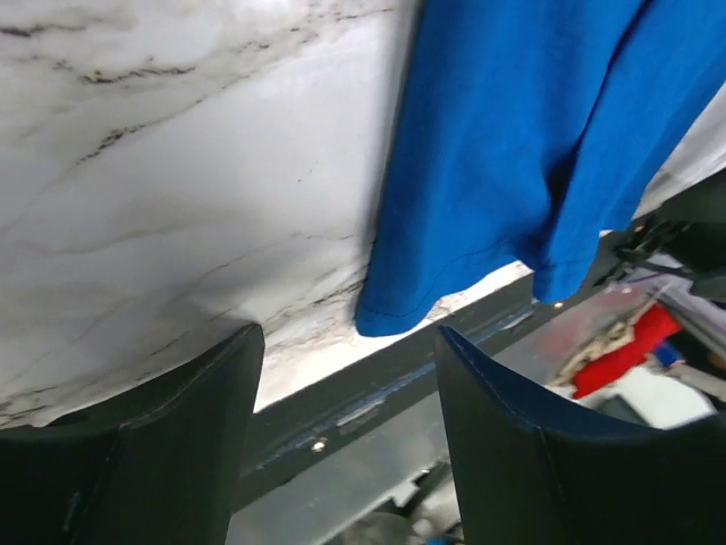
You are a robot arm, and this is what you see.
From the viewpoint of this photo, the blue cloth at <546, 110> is 147 millimeters away.
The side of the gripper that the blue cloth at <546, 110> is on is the right.
